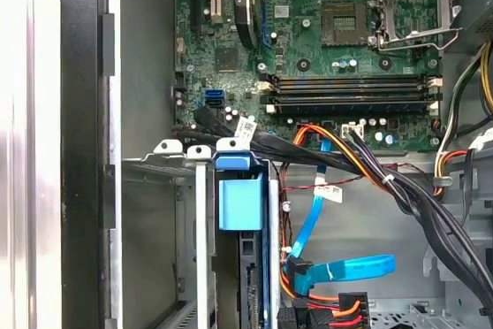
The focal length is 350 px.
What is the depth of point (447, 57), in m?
0.328
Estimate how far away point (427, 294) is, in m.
0.334
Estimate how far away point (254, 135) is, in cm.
25.4
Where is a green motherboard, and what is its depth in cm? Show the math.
Location: (311, 61)
Edge pixels: (176, 62), (439, 62)
Size in pixels = 439 - 176 = 263 px
Physical size ~ 24.1 cm
Distance = focal length * physical size / size in pixels = 350 * 24.1 / 263 = 32.1 cm
